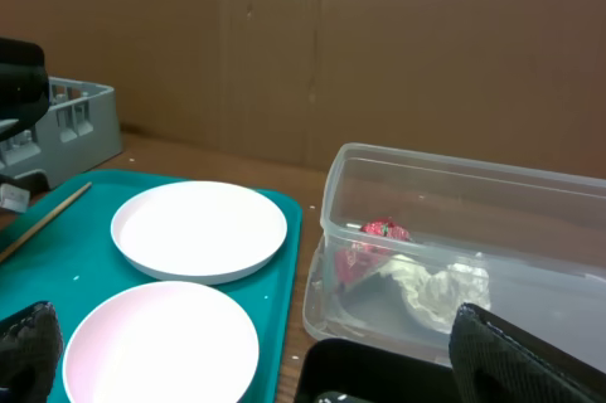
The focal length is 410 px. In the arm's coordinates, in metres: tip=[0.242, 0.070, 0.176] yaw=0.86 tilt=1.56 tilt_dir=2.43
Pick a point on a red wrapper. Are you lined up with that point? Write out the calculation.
Red wrapper: at (359, 258)
Going straight down, the gripper lands: below the image
Gap right in the image ≈ 0.086 m
Gap up in the image ≈ 0.177 m
Image right, in the arm's axes = (cos(yaw), sin(yaw)) = (cos(0.86), sin(0.86)) = (0.652, 0.758)
Image up, in the arm's axes = (-sin(yaw), cos(yaw)) = (-0.758, 0.652)
Move = gap right * image right + gap up * image up = 0.086 * (0.652, 0.758) + 0.177 * (-0.758, 0.652) = (-0.078, 0.181) m
New position = tip + move = (0.242, 0.070) + (-0.078, 0.181) = (0.164, 0.251) m
Length of the move = sqrt((-0.078)^2 + 0.181^2) = 0.197 m
Lined up (within 0.02 m)? 0.197 >= 0.02, so no
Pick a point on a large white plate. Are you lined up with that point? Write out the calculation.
Large white plate: at (199, 231)
Going straight down, the gripper lands: below the image
Gap right in the image ≈ -0.049 m
Gap up in the image ≈ 0.311 m
Image right, in the arm's axes = (cos(yaw), sin(yaw)) = (cos(0.86), sin(0.86)) = (0.652, 0.758)
Image up, in the arm's axes = (-sin(yaw), cos(yaw)) = (-0.758, 0.652)
Move = gap right * image right + gap up * image up = -0.049 * (0.652, 0.758) + 0.311 * (-0.758, 0.652) = (-0.268, 0.166) m
New position = tip + move = (0.242, 0.070) + (-0.268, 0.166) = (-0.026, 0.236) m
Length of the move = sqrt((-0.268)^2 + 0.166^2) = 0.315 m
Lined up (within 0.02 m)? 0.315 >= 0.02, so no
